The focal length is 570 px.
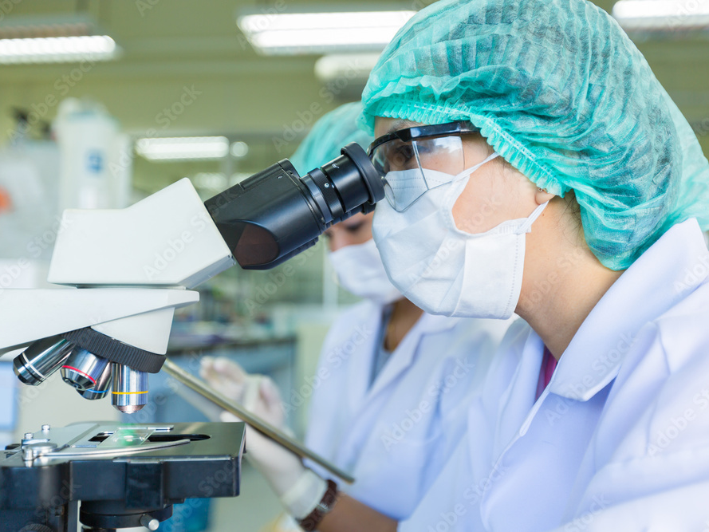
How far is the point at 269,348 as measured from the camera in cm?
372

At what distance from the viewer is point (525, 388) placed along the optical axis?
98 cm

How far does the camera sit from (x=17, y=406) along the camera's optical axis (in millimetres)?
1179

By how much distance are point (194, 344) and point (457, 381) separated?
5.42ft

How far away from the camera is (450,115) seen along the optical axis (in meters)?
0.82

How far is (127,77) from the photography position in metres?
5.48

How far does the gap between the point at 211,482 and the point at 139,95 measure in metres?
5.59

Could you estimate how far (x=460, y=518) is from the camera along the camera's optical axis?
0.97 m

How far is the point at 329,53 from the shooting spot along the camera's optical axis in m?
4.55

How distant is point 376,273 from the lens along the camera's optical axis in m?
1.51

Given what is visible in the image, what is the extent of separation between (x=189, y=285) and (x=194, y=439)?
0.22 metres

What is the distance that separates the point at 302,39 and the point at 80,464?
3.42 meters

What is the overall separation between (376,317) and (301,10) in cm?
230

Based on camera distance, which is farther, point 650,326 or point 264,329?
point 264,329

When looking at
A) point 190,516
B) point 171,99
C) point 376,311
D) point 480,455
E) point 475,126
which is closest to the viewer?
point 475,126

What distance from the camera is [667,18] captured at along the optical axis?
128 inches

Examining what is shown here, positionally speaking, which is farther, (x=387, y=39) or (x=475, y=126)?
(x=387, y=39)

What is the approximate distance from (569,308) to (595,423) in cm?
17

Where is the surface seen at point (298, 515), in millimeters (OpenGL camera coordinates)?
(-118, -530, -1215)

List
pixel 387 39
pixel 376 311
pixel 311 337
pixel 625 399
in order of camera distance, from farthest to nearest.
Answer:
pixel 311 337 > pixel 387 39 > pixel 376 311 > pixel 625 399

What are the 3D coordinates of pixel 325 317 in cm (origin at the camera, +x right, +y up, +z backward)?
(-26, -48, -524)

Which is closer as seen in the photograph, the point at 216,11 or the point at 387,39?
the point at 387,39

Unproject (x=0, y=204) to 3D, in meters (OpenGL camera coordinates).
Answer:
(-1.16, 0.20, -1.89)
